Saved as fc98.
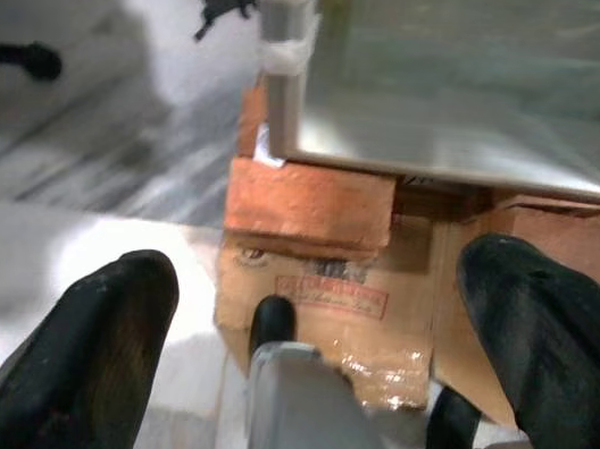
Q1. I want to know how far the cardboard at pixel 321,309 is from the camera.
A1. The depth is 69.1 cm.

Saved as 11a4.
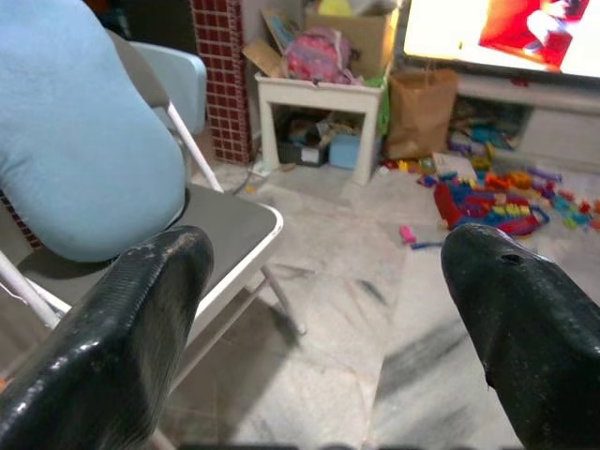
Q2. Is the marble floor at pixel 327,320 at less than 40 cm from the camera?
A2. no

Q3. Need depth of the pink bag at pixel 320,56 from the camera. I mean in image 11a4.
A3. The depth is 135.9 cm.

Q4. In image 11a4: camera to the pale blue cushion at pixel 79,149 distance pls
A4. Somewhere near 62.0 cm.

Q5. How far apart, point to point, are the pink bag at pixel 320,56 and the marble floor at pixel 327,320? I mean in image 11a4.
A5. Around 91.8 cm.

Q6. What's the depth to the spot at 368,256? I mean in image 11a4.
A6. 124.9 cm from the camera.

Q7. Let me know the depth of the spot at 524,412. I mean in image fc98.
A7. Depth: 7.7 cm.

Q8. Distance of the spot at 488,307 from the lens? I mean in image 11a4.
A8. About 7.9 cm.

